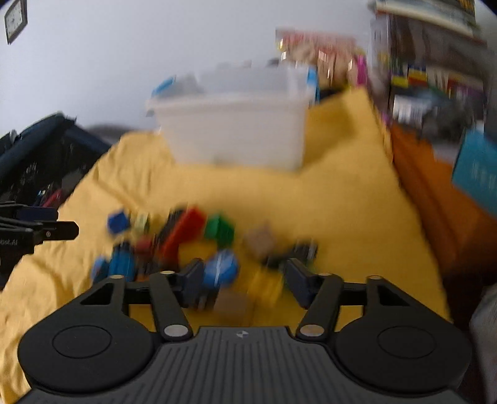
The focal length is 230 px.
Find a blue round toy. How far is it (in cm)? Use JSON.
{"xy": [222, 269], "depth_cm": 21.5}
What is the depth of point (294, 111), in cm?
28.3
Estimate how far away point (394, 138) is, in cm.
37.6
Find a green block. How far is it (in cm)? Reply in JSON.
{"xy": [219, 228], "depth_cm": 26.3}
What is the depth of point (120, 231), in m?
0.31
